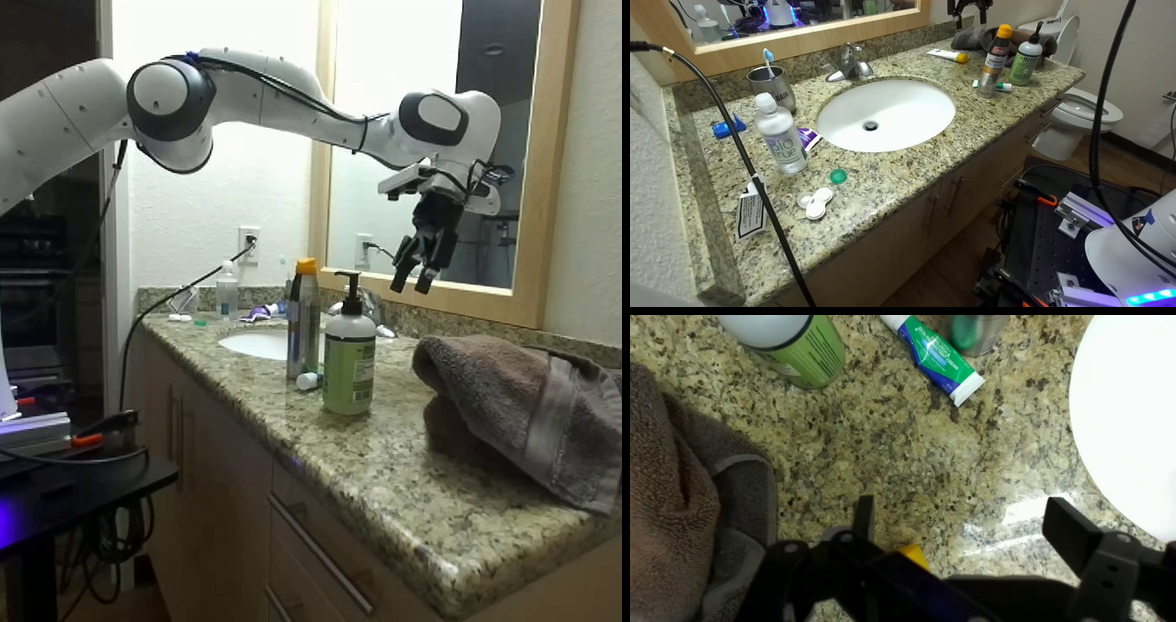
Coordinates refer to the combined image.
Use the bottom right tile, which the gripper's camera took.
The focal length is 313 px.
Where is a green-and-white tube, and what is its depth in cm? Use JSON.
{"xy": [939, 355], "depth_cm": 29.1}
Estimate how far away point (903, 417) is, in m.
0.309
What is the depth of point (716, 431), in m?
0.301
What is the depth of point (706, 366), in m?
0.329
